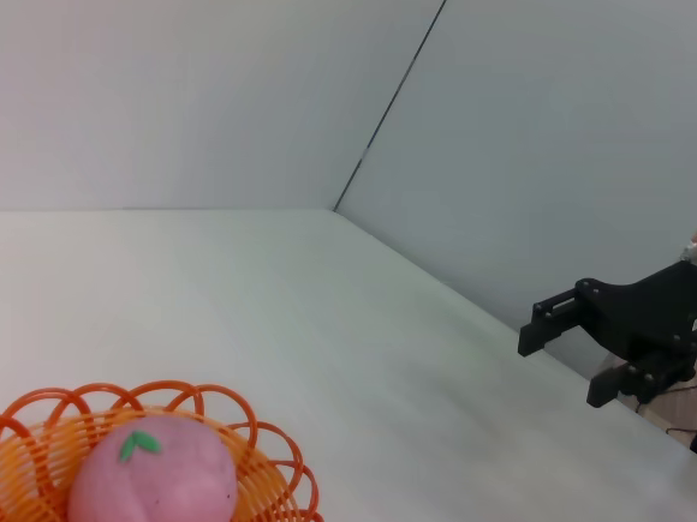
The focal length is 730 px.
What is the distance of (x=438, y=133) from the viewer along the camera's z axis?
0.868 meters

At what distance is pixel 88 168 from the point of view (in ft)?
1.833

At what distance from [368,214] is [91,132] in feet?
1.436

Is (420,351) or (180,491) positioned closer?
(180,491)

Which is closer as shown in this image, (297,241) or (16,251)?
(16,251)

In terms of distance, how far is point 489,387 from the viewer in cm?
66.0

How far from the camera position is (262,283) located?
2.042ft

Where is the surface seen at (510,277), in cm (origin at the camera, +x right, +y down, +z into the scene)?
(18.8, 2.0, 85.1)

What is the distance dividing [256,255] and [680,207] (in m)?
0.440

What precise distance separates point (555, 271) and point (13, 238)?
56.5 cm

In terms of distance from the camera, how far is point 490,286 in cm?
86.2

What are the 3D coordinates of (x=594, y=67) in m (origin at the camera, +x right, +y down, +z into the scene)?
(0.259, -0.204, 0.777)

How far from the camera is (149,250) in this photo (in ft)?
1.888

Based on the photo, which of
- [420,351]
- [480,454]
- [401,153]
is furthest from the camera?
[401,153]

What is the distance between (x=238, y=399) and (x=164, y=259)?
0.730 ft

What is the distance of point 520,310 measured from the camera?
85.0cm

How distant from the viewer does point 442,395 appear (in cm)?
59.6

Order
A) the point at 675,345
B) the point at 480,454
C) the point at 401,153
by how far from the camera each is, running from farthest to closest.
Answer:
the point at 401,153 > the point at 480,454 > the point at 675,345

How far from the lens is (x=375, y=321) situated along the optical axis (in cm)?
66.9

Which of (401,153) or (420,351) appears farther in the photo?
(401,153)

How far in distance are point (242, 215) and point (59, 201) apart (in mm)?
223

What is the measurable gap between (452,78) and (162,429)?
0.641 meters

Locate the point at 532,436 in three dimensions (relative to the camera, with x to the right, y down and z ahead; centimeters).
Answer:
(15.3, 14.6, 60.9)
